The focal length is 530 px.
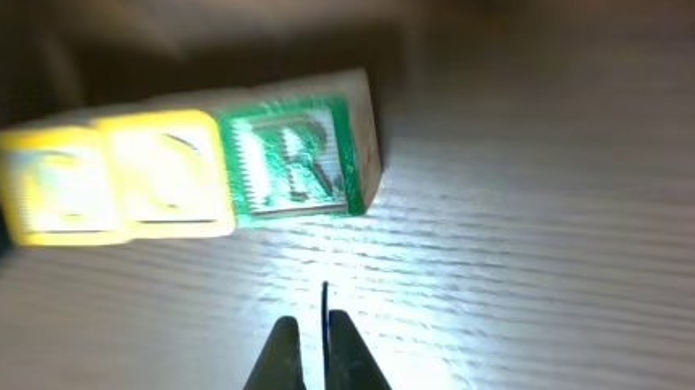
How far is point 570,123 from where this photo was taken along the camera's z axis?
0.456 feet

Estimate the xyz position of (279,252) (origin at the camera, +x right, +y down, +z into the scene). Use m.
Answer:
(-0.022, 0.018, 0.165)

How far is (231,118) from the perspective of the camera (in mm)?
118

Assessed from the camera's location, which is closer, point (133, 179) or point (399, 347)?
point (133, 179)

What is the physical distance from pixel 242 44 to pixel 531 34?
3.04 inches

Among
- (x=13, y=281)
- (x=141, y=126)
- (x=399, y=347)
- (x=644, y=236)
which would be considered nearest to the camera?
(x=141, y=126)

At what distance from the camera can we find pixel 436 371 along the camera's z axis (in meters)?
0.168

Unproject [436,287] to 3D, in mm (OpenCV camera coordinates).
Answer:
(26, 27, 159)

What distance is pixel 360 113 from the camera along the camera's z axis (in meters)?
0.126

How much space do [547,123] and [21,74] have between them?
16.3 centimetres

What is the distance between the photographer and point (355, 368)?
0.073 meters

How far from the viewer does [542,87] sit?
13.7 cm

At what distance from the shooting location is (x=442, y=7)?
13.5 cm

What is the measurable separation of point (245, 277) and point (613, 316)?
0.108 m

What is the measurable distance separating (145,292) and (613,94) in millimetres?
155

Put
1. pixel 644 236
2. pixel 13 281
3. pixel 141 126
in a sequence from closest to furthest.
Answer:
pixel 141 126 → pixel 644 236 → pixel 13 281

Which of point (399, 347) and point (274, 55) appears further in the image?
point (399, 347)

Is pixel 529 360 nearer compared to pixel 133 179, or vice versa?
pixel 133 179

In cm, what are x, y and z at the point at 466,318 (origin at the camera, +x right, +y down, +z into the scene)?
(3.5, 3.6, 16.1)

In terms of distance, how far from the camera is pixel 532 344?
0.523 feet

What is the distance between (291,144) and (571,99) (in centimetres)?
7.3

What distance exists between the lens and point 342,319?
9.0 cm

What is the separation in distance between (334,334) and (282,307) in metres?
0.091
